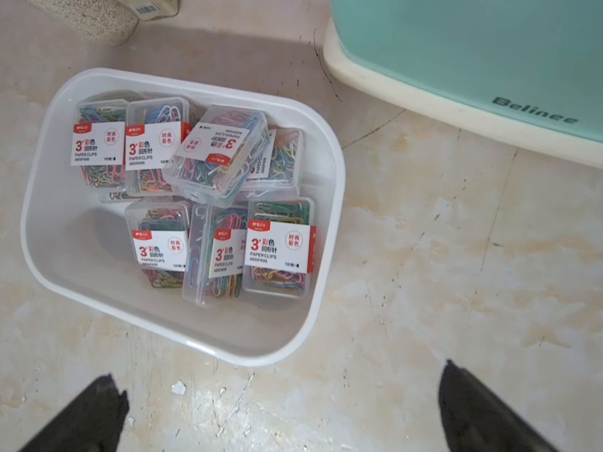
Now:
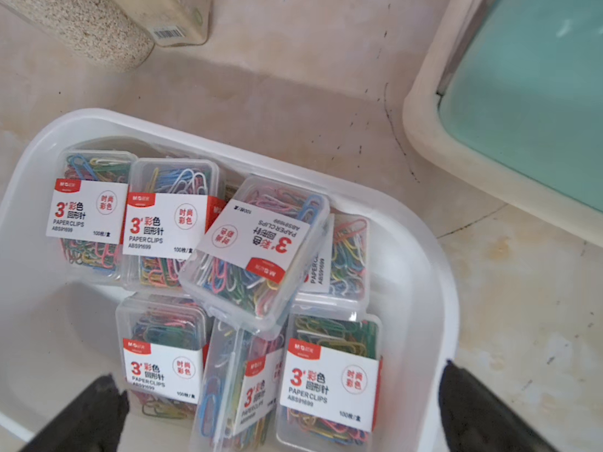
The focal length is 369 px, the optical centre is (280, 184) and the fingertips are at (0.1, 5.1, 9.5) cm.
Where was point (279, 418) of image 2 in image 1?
[246, 275]
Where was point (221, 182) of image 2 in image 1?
[192, 114]
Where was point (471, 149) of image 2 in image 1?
[362, 66]
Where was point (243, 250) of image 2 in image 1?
[204, 150]
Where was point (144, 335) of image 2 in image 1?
[147, 227]
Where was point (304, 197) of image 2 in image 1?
[248, 115]
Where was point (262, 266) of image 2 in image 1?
[216, 158]
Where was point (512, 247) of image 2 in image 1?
[409, 140]
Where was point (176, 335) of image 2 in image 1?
[169, 224]
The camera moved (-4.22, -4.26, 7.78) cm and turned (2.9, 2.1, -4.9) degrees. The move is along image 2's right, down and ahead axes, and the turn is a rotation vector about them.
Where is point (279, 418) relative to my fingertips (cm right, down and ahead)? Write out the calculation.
In image 1: (246, 275)
Lens distortion: small
Corrected for the turn = (246, 275) rotated by (-2.9, -2.1, 4.9) degrees = (223, 292)
Shift in y = 292 - 418 = -126 px
Pixels from centre = 292 - 184 = 108 px
Depth = (focal length * move down - pixels from centre * move ahead) / shift = (369 * (-4.26) - 108 * 7.78) / (-126) = (-1571.94 - 840.24) / (-126) = -2412.18 / (-126) = 19.1 cm
Right of the camera: about 0.0 cm
Down from the camera: about 11.3 cm
Offset = (right, down, depth) - fingertips = (0.0, 11.3, 19.1) - (0.1, 5.1, 9.5) = (-0.1, 6.2, 9.6) cm
Between the fingers? no
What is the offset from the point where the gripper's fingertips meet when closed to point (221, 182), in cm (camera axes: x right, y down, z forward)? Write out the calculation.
In image 1: (192, 114)
Lens distortion: small, but non-square pixels can throw off triangulation
Depth by eye: about 21.1 cm
Right of the camera = (x - centre x) * depth / focal length = (221 - 280) * 21.1 / 369 = -3.4 cm
Down from the camera = (y - centre y) * depth / focal length = (182 - 184) * 21.1 / 369 = -0.1 cm
Offset = (right, down, depth) - fingertips = (-3.4, -0.1, 21.1) - (0.1, 5.1, 9.5) = (-3.5, -5.2, 11.6) cm
Between the fingers? no
